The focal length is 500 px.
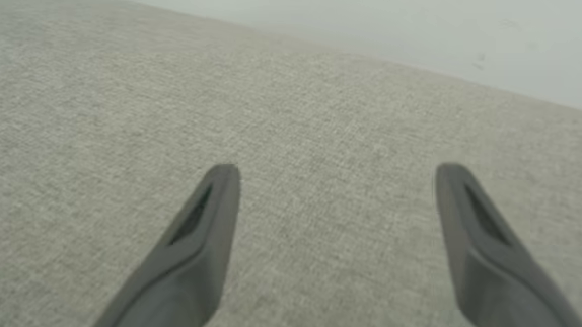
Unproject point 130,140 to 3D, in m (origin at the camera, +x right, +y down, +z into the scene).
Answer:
(-0.058, -0.009, 0.184)

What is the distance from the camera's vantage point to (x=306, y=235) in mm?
144

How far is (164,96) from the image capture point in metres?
0.216

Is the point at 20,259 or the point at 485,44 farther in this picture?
the point at 485,44

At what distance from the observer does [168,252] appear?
0.281 feet

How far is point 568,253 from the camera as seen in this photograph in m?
0.140

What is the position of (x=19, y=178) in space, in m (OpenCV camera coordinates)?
(-0.086, 0.005, 0.164)

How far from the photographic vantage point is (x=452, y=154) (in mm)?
184

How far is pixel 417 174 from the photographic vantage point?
17.2 cm

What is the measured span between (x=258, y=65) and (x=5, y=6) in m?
0.183

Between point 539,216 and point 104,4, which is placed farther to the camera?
point 104,4

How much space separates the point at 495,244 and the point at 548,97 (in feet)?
1.331

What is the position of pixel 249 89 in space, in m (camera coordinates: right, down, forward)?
(-0.018, -0.034, 0.227)

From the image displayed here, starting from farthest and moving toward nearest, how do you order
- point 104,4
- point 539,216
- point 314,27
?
point 314,27, point 104,4, point 539,216

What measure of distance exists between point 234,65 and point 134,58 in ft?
0.163

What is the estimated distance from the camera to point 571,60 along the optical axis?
0.402m

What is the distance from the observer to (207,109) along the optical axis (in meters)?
0.206

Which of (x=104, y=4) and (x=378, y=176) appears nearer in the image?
(x=378, y=176)

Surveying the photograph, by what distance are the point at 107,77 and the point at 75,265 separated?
11.9 cm

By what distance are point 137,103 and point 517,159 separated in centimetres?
15.4

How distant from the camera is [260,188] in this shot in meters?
0.162

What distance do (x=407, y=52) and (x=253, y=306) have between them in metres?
0.395

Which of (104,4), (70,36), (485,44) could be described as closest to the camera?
(70,36)
